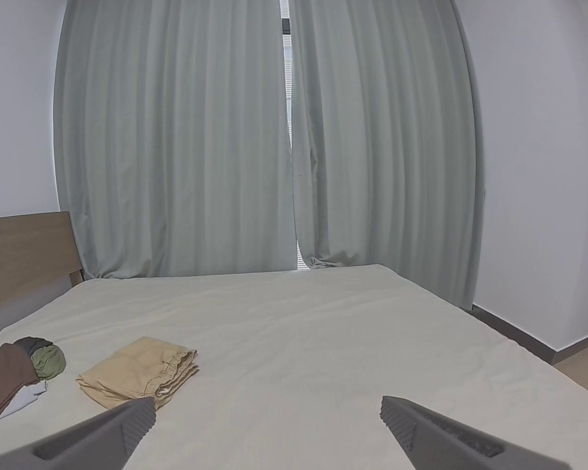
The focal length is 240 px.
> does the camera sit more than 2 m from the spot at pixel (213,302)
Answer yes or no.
no
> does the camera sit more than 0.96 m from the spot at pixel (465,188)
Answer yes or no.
yes
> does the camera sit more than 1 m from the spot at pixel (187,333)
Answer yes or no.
no
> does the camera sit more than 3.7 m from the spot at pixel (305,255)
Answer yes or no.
no
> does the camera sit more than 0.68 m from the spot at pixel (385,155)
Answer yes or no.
yes
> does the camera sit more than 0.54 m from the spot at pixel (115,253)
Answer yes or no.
yes
